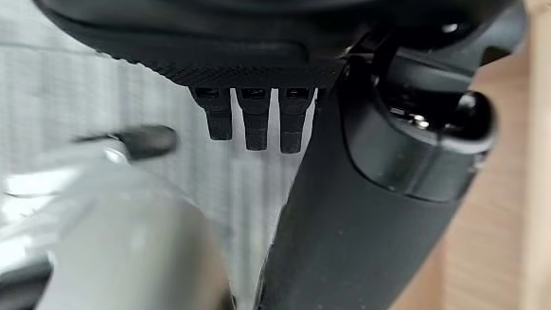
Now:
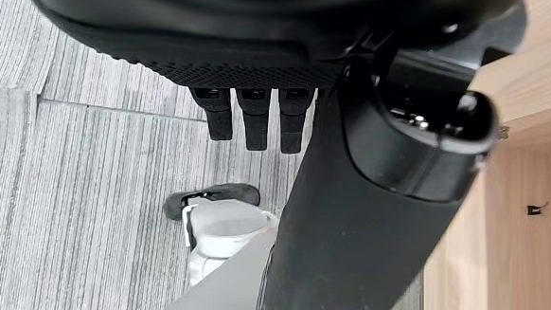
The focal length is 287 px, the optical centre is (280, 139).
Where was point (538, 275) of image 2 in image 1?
hidden
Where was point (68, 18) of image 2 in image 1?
on the gripper
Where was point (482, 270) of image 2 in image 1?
hidden
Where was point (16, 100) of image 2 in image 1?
out of view
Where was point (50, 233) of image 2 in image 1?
out of view
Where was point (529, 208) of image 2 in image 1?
hidden
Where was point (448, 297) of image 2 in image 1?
hidden
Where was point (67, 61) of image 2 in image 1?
out of view
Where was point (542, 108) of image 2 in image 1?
hidden
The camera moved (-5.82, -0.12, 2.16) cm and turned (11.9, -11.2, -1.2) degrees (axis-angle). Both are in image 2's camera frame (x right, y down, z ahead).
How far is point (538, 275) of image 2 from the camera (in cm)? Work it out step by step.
Same point in image 1: hidden, so can't triangulate
Depth by eye ≈ 60.9 cm
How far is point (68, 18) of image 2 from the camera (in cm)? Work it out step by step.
Same point in image 1: it moves with the camera, so can't triangulate
Depth by eye ≈ 5.3 cm
